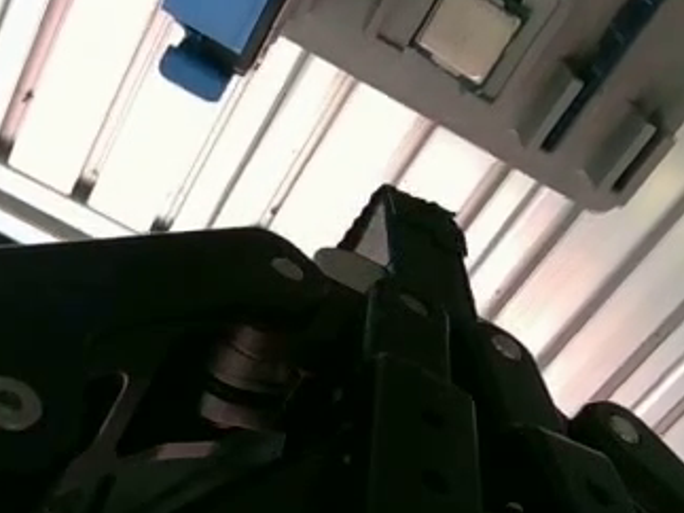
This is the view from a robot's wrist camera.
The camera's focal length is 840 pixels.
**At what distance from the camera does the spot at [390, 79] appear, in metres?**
The camera is 0.355 m from the spot at [390, 79].

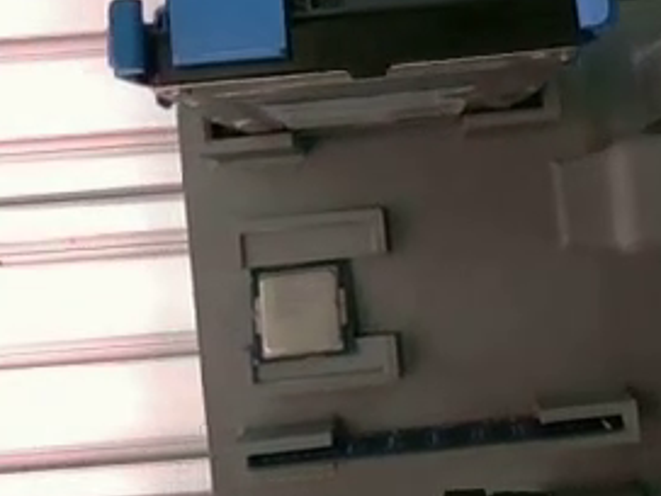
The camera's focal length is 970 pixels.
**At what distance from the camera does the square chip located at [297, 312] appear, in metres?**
The camera is 0.364 m from the square chip located at [297, 312].

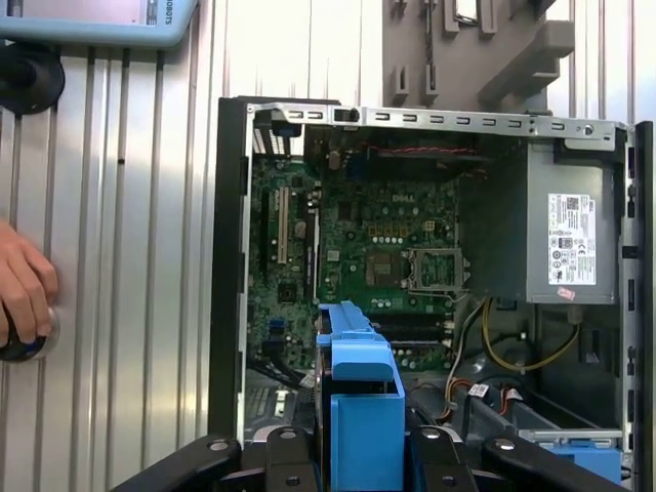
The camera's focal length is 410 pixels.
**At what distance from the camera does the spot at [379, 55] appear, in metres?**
The camera is 0.502 m from the spot at [379, 55].

